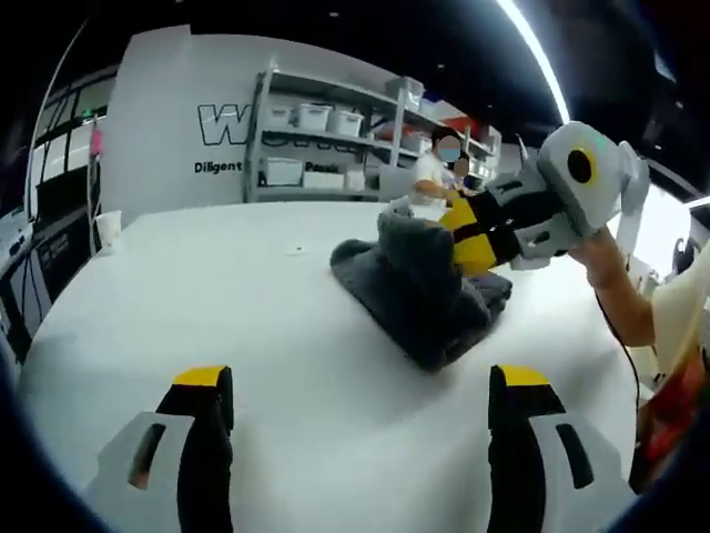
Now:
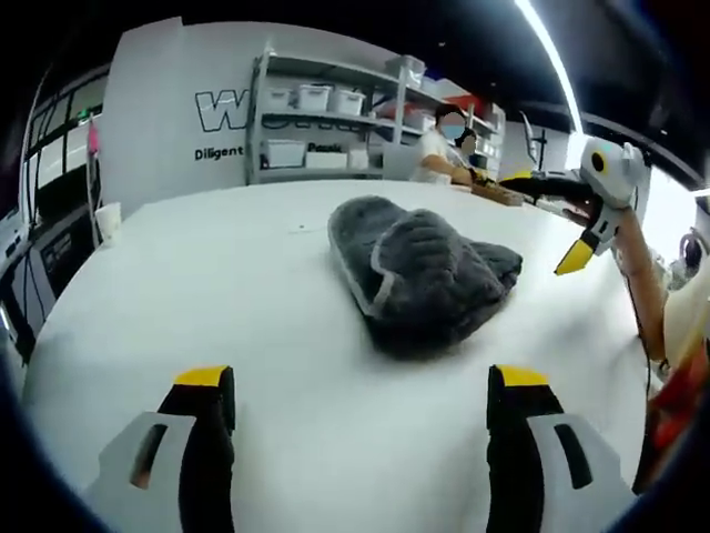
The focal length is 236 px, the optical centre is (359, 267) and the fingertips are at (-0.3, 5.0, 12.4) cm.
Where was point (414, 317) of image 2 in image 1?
[409, 332]
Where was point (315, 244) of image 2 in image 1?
[312, 263]
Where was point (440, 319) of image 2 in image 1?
[435, 337]
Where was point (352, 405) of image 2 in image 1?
[349, 415]
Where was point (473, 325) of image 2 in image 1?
[462, 348]
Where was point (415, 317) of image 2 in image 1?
[410, 332]
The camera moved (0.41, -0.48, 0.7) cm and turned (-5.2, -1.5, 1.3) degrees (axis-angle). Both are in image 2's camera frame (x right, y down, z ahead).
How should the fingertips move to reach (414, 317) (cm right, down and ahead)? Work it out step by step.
Match in image 1: (409, 332)
Lens distortion: small
Corrected for the turn = (409, 332) rotated by (5.2, 1.5, -1.3) degrees = (416, 309)
Disparity in y = 309 - 317 = -8 px, too small to triangulate
Depth ≈ 17.4 cm
Right of the camera ≈ 4.2 cm
Down from the camera ≈ 3.8 cm
From the fingertips = (right, down, depth) - fingertips = (4.2, 3.8, 17.4) - (-0.3, 5.0, 12.4) = (4.5, -1.2, 5.0) cm
If I closed now, would that point be between the fingertips? no
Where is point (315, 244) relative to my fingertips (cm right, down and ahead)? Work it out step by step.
Match in image 1: (312, 263)
Lens distortion: small
Corrected for the turn = (312, 263) rotated by (5.2, 1.5, -1.3) degrees = (318, 243)
Disparity in x = 318 - 315 = 3 px, too small to triangulate
Depth ≈ 35.0 cm
Right of the camera = (x - centre x) × depth / focal length = (315 - 359) × 35.0 / 236 = -6.5 cm
Down from the camera = (y - centre y) × depth / focal length = (244 - 267) × 35.0 / 236 = -3.4 cm
From the fingertips = (right, down, depth) - fingertips = (-6.5, -3.4, 35.0) - (-0.3, 5.0, 12.4) = (-6.2, -8.4, 22.6) cm
If I closed now, would that point be between the fingertips? no
